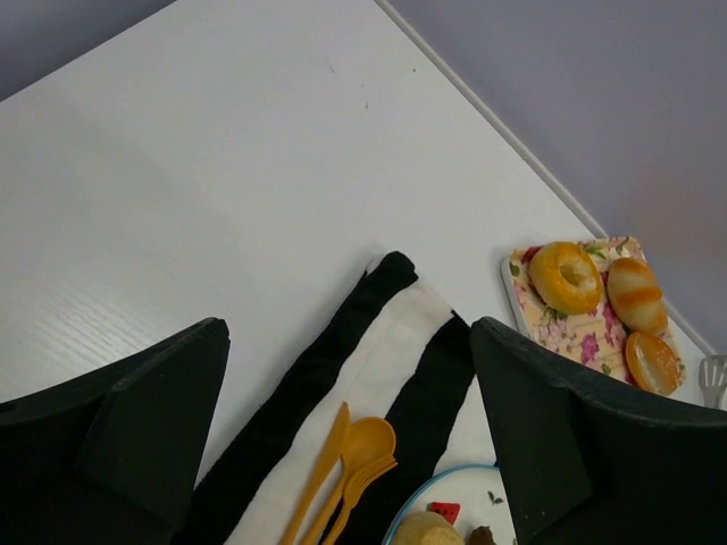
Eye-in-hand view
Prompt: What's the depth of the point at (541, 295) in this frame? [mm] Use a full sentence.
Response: Along the camera's viewing axis, the point at (541, 295) is 494 millimeters out.

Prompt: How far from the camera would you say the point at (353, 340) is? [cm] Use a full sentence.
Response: The point at (353, 340) appears at a camera distance of 36.3 centimeters.

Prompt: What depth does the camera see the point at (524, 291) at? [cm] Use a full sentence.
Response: Looking through the camera, the point at (524, 291) is about 49.5 centimeters away.

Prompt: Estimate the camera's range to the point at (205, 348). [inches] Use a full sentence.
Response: The point at (205, 348) lies at roughly 5.1 inches from the camera.

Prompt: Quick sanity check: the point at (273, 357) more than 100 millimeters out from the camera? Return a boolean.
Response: True

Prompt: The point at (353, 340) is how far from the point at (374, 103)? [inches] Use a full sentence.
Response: The 3D distance between the point at (374, 103) and the point at (353, 340) comes to 10.2 inches.

